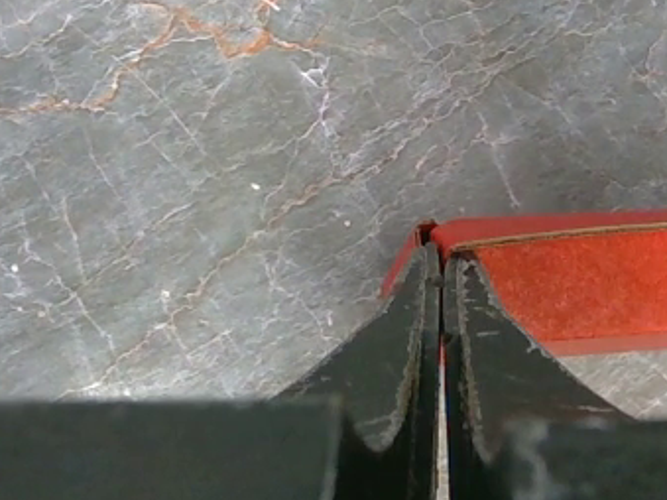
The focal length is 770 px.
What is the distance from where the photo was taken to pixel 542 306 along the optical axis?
15.3 centimetres

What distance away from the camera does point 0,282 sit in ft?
0.754

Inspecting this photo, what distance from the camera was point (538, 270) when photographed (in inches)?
5.97

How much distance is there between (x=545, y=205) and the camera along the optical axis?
23.8 cm

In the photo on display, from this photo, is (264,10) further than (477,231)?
Yes

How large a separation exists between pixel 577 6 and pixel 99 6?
0.500 ft

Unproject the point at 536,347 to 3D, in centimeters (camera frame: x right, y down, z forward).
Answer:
(2.5, 1.2, 9.6)

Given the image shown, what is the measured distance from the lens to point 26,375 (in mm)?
227

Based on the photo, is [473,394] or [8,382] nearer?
[473,394]

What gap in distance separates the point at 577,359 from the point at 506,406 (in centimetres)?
16.4

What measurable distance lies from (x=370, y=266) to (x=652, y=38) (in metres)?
0.124

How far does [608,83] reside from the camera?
243mm

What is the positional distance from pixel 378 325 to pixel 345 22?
158 millimetres

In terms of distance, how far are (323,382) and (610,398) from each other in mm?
169

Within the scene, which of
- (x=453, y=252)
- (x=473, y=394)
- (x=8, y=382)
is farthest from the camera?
(x=8, y=382)

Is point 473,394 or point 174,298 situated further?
point 174,298

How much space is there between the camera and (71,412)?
1.48 inches

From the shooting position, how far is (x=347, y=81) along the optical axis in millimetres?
240

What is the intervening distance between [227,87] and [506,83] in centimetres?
8.8

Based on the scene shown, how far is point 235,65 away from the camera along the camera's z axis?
0.239 meters

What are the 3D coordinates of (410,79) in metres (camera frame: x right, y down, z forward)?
(0.024, -0.054, 0.241)

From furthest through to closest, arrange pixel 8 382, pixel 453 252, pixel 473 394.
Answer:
pixel 8 382 → pixel 453 252 → pixel 473 394

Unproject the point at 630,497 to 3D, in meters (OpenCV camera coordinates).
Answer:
(0.012, 0.010, 0.031)
